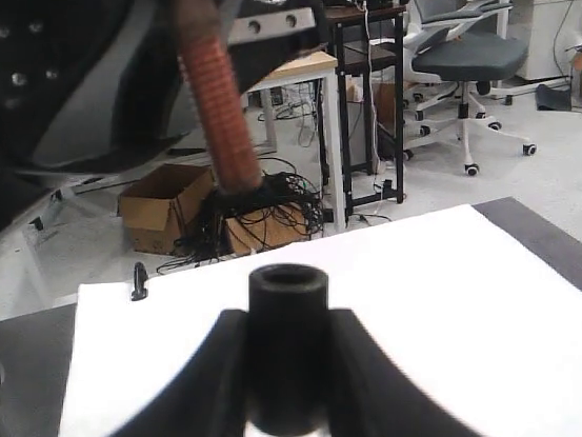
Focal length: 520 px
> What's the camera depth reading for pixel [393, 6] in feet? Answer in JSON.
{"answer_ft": 6.5}
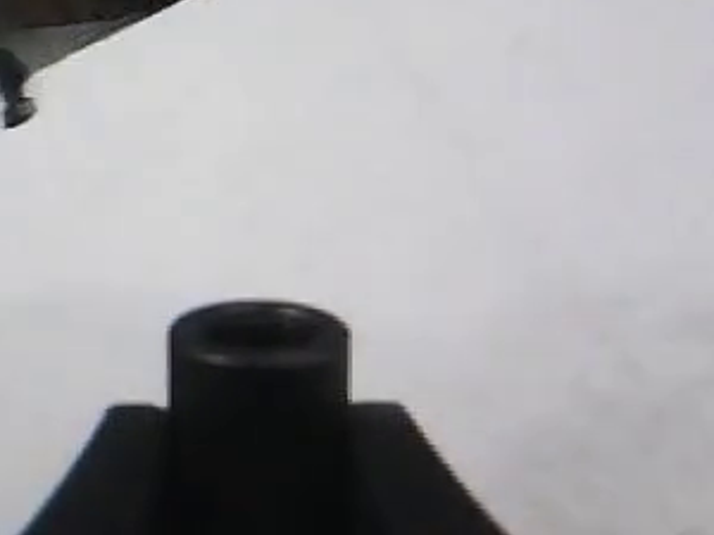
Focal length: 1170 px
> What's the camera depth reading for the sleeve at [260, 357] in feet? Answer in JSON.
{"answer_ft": 0.3}
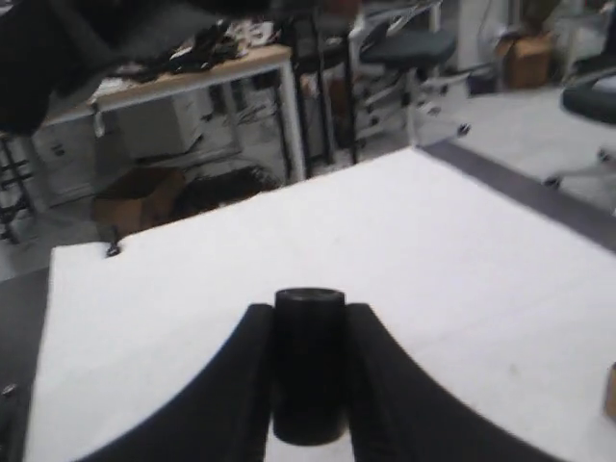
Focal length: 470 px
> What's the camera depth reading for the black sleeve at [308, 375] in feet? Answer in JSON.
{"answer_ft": 0.3}
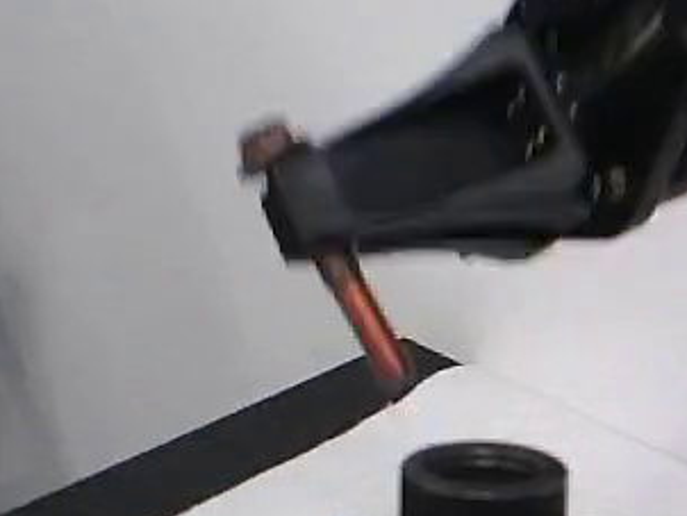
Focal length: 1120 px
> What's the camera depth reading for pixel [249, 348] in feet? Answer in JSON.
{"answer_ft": 3.5}
